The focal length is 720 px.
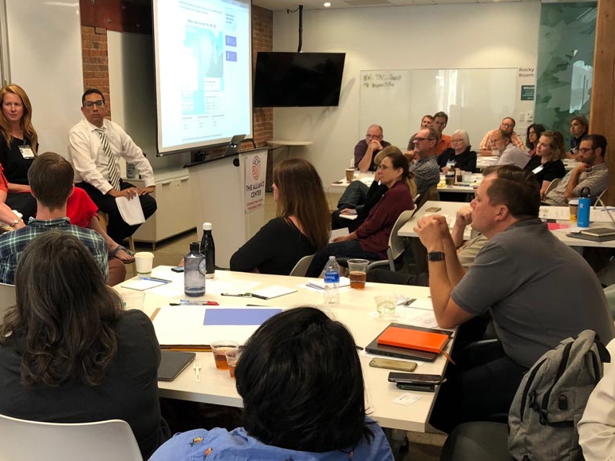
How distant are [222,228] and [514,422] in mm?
4028

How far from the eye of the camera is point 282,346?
1.25m

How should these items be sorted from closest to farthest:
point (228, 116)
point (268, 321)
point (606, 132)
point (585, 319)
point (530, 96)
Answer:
point (268, 321), point (585, 319), point (606, 132), point (228, 116), point (530, 96)

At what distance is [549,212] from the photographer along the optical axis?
5.44 m

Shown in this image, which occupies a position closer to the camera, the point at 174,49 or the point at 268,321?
the point at 268,321

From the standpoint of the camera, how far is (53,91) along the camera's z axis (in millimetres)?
5789

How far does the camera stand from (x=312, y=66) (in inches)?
447

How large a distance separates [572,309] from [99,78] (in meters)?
5.89

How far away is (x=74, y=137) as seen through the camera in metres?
5.89

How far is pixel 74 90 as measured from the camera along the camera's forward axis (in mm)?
6069

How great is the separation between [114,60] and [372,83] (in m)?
5.26

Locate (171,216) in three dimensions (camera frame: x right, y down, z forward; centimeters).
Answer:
(-147, -15, 773)

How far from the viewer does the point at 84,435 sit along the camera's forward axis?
168 centimetres

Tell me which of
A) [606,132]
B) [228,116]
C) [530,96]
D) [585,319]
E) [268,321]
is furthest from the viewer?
[530,96]

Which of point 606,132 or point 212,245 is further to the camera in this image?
point 606,132

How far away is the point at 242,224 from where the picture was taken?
5.99 meters

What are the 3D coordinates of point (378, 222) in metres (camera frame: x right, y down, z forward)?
(0.47, -0.05, 4.85)

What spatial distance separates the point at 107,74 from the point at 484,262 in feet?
18.9

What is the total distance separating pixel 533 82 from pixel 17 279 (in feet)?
34.4

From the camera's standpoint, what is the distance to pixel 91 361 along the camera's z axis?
1.76 meters

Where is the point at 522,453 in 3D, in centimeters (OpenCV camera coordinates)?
(62, 65, 211)

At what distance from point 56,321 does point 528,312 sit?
1.64 m

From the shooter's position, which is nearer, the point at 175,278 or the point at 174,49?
the point at 175,278
